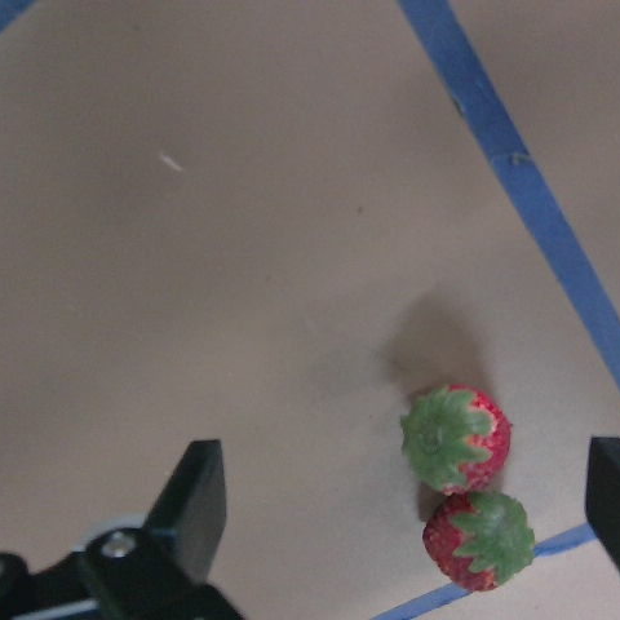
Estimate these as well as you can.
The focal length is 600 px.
For alignment with the strawberry near (456, 432), is a left correction of the hand required? True or false?
Answer:
false
Going 0.02 meters along the direction the fingers point: short of the strawberry near (456, 432) still? True or false?
Answer:
false
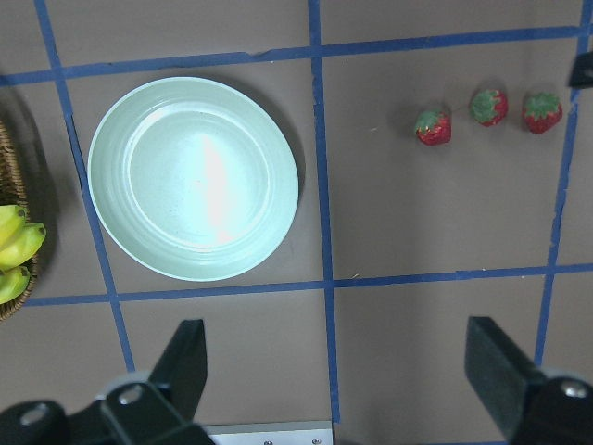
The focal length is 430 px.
For alignment with the mint-green plate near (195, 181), is a left correction of the hand required? True or false?
Answer:
true
Going 0.4 meters along the direction the fingers point: short of the mint-green plate still? True or false?
Answer:
false
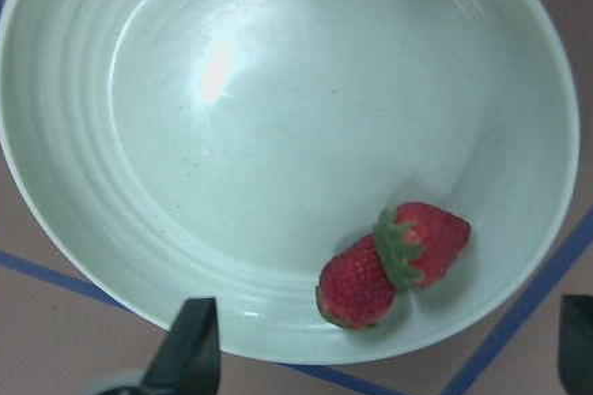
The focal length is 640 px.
For alignment with the mint-green plate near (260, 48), is a left correction of the hand required? True or false?
Answer:
true
Going 0.04 meters along the direction the fingers point: short of the strawberry near (420, 239) still? True or false?
Answer:
true
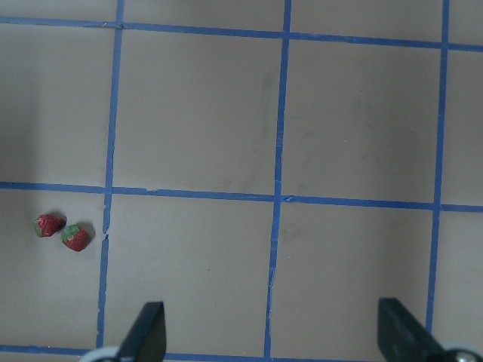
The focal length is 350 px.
For alignment with the strawberry near (47, 225), is a left correction of the hand required? True or false?
Answer:
true
Going 0.4 meters along the direction the fingers point: short of the strawberry near (47, 225) still? True or false?
Answer:
false
